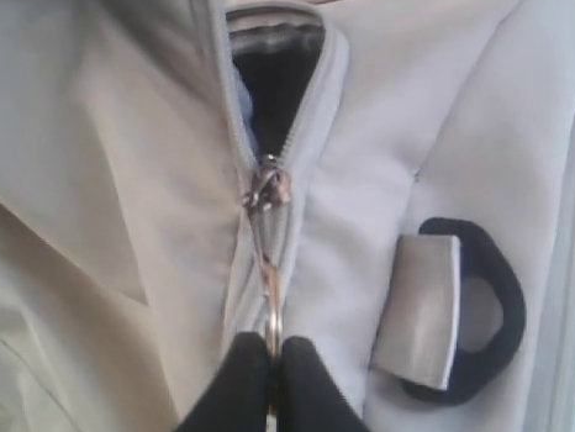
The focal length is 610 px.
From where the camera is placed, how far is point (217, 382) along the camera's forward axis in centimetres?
9.5

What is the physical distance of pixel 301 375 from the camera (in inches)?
3.87

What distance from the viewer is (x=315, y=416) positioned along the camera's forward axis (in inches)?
3.40

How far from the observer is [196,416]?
0.278 ft

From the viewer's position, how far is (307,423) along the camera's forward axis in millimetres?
85
